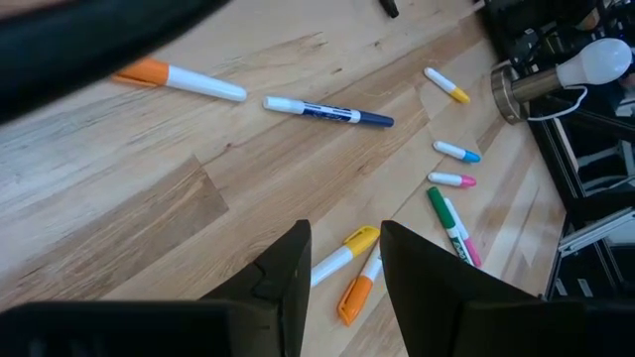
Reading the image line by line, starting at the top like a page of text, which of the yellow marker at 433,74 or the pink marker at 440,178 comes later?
the pink marker
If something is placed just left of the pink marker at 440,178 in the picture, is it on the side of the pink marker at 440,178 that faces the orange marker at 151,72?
yes
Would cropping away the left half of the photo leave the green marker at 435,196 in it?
yes
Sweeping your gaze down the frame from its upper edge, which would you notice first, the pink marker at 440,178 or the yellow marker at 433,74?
the yellow marker
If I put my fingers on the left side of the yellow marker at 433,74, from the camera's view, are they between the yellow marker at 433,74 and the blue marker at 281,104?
yes
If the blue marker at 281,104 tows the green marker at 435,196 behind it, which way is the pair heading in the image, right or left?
left
